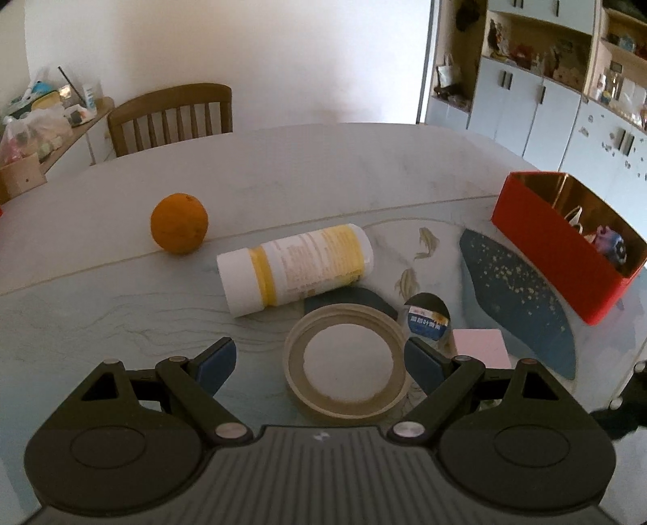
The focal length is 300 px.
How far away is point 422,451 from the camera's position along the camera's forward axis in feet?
0.168

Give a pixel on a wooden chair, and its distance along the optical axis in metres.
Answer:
(171, 99), 0.821 metres

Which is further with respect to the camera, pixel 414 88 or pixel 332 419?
pixel 414 88

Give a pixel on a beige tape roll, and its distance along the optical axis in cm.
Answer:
(346, 362), 16.8 cm

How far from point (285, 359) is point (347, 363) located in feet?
0.116

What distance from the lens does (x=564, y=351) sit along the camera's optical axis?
0.614ft

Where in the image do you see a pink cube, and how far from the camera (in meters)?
(481, 347), 0.184 meters

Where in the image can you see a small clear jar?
[427, 321]

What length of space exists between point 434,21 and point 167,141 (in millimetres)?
2737

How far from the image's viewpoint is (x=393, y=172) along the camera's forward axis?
0.385 metres

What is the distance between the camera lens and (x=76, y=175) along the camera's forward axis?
0.395m

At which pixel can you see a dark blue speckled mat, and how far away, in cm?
[522,299], 23.0 cm

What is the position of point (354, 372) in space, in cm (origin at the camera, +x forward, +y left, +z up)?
(16.4, -1.9, -5.8)

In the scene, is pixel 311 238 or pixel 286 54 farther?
pixel 286 54

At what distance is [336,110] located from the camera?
1124mm

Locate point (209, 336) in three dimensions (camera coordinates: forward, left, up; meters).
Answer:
(0.198, 0.077, -0.046)

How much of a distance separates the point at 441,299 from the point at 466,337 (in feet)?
0.151

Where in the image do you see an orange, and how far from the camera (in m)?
[179, 223], 0.231 m

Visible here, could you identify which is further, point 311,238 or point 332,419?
point 311,238

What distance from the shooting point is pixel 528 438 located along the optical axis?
47 mm

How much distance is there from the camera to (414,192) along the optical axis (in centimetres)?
34.8

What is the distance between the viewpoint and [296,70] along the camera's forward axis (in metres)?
0.956

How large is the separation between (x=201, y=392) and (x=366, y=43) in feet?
4.231
